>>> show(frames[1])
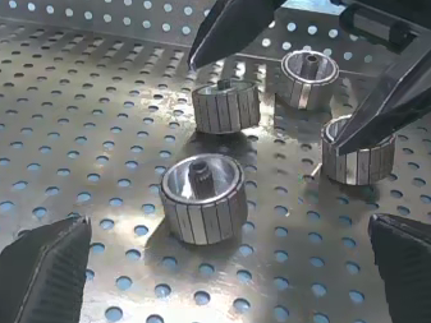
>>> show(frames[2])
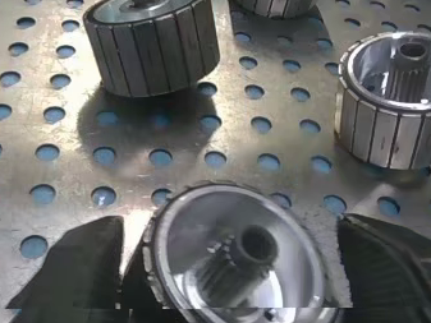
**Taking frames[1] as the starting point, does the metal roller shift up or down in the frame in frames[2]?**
Up

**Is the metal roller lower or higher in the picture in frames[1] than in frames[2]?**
Lower

